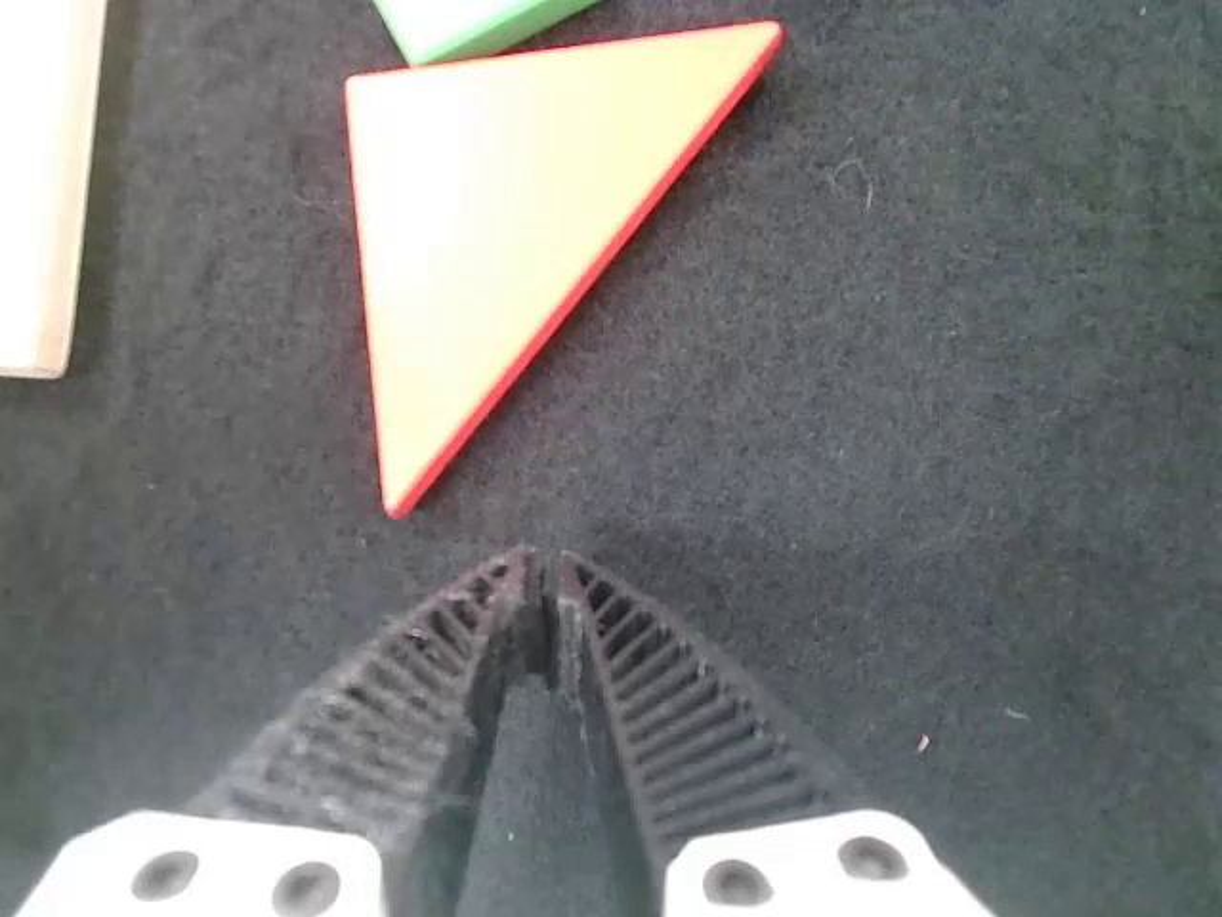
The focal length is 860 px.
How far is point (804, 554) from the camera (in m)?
0.14
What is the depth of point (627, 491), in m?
0.14
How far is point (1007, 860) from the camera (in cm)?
13.4
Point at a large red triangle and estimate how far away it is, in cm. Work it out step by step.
Position in the image: (518, 211)
Opposite edges: (347, 79), (596, 279)
Size in the image = sqrt((596 - 347)**2 + (279 - 79)**2) = 319 px
Real size ~ 4.9 cm
Depth = focal length * real size / size in the image = 860 * 4.9 / 319 = 13.2 cm
